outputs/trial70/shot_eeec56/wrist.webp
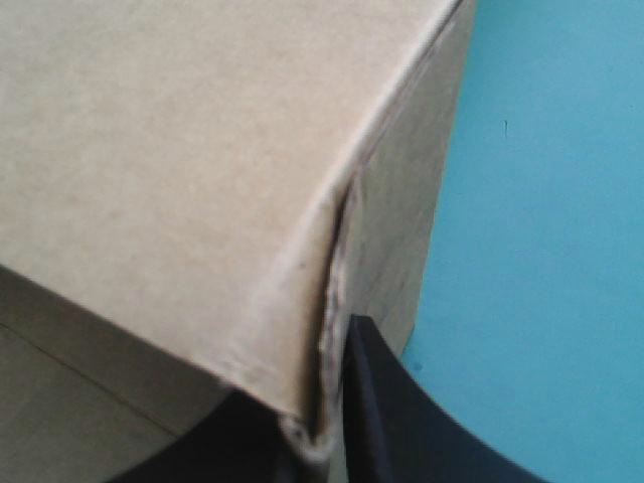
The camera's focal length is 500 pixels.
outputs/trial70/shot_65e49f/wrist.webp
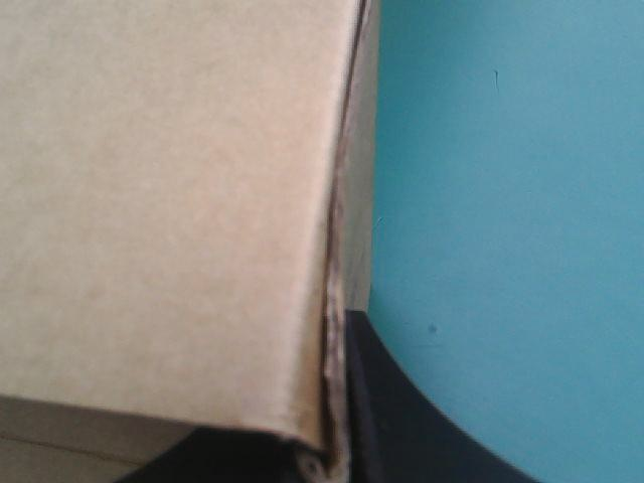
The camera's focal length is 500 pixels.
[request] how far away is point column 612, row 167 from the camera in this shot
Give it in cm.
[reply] ~25.5 cm.
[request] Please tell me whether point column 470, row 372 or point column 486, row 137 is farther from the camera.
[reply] Point column 486, row 137.
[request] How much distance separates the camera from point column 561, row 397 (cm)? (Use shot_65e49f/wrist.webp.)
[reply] ~21.2 cm.
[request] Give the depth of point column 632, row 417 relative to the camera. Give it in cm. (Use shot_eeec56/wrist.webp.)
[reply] ~22.4 cm.
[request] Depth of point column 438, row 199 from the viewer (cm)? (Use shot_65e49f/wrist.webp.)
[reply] ~26.8 cm.
